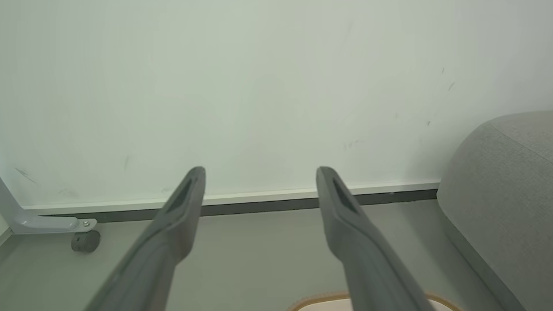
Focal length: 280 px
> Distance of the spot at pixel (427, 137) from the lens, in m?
0.738 metres.
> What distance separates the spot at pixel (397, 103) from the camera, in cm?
Depth: 68.1 centimetres.
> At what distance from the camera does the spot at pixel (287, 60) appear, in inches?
Roughly 23.7 inches from the viewpoint.
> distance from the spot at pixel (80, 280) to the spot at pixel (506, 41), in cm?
My estimate is 110.8 centimetres.
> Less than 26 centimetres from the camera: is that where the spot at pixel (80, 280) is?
nope
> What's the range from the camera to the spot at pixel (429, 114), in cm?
Depth: 70.7 centimetres.
